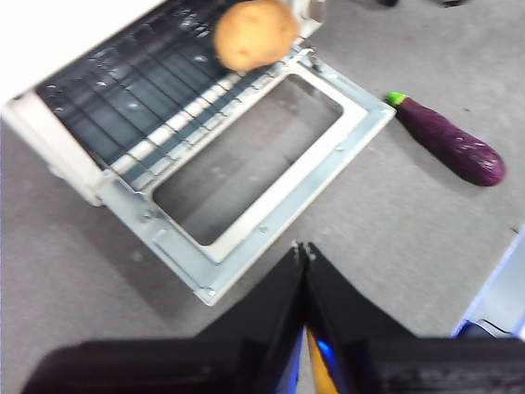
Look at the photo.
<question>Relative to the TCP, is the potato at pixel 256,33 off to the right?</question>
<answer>No</answer>
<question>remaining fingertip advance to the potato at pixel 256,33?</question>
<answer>12.6 in</answer>
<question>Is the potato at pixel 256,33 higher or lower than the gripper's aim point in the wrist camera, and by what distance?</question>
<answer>Up by 2.1 in</answer>
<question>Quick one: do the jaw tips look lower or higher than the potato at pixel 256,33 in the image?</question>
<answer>Lower</answer>
